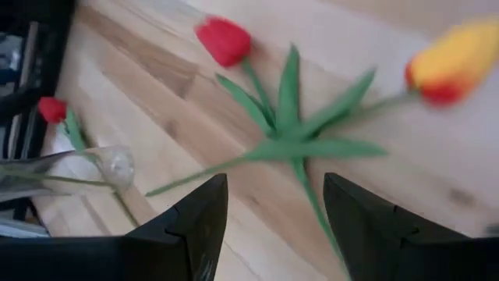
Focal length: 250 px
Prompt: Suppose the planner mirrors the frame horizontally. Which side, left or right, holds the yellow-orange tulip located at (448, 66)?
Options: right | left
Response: left

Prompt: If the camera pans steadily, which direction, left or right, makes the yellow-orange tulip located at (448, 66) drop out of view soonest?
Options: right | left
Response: left

